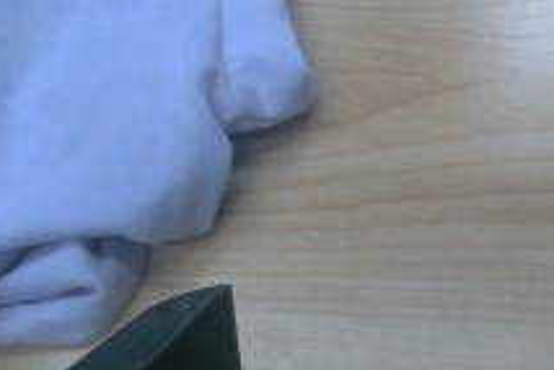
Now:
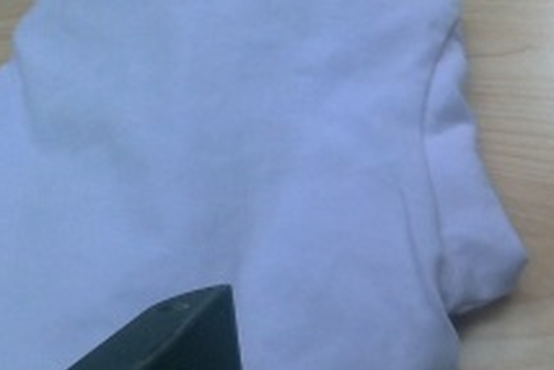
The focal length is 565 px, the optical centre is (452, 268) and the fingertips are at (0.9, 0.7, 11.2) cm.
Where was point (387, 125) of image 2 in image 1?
out of view
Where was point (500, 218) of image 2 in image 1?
[289, 41]
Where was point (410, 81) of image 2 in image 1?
out of view
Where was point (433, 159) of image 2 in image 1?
out of view
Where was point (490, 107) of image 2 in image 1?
out of view
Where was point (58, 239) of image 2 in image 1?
out of view
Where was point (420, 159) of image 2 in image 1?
out of view
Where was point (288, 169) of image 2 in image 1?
[75, 6]
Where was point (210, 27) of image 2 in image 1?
out of view
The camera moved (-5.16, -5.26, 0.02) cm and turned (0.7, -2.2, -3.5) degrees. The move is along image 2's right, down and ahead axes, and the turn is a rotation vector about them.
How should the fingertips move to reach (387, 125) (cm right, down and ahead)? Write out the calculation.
Match in image 1: out of view, so can't triangulate
Depth ≈ 18.2 cm
Right of the camera = (x − centre x) × depth ÷ focal length = (387 − 452) × 18.2 ÷ 565 = -2.1 cm
Down from the camera = (y − centre y) × depth ÷ focal length = (125 − 268) × 18.2 ÷ 565 = -4.6 cm
From the fingertips = (right, down, depth) − fingertips = (-2.1, -4.6, 18.2) − (0.9, 0.7, 11.2) = (-3.0, -5.3, 7.0) cm
Would closing now pinch that exact spot? no
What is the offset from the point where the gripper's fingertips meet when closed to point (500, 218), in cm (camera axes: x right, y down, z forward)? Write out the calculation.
Match in image 1: (289, 41)
Lens distortion: small
Without the rotation = (289, 41) rotated by (-0.7, 2.2, 3.5) degrees = (327, 42)
Shift in y = 42 − 218 = -176 px
Pixels from centre = 42 − 268 = -226 px
Depth = (focal length × move down − pixels from centre × move ahead) ÷ shift = (565 × (-5.26) − (-226) × 0.02) ÷ (-176) = (-2971.9 − (-4.52)) ÷ (-176) = -2967.38 ÷ (-176) = 16.9 cm
Right of the camera = (x − centre x) × depth ÷ focal length = (500 − 452) × 16.9 ÷ 565 = 1.4 cm
Down from the camera = (y − centre y) × depth ÷ focal length = (218 − 268) × 16.9 ÷ 565 = -1.5 cm
From the fingertips = (right, down, depth) − fingertips = (1.4, -1.5, 16.9) − (0.9, 0.7, 11.2) = (0.5, -2.2, 5.7) cm
Would closing now pinch that exact spot? no
